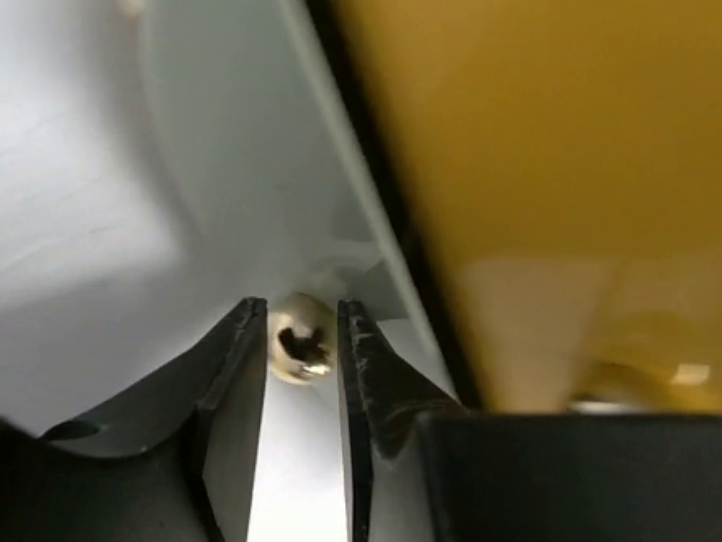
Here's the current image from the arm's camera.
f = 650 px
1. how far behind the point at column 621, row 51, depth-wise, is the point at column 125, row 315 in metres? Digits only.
0.110
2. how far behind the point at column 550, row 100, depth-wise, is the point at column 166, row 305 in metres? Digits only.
0.109
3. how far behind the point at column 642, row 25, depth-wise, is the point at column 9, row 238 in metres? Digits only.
0.083
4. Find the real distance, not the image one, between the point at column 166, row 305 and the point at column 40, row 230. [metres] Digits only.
0.048
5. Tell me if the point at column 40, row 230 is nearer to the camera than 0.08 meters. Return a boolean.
False
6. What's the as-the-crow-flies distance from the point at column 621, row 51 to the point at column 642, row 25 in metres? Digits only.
0.004
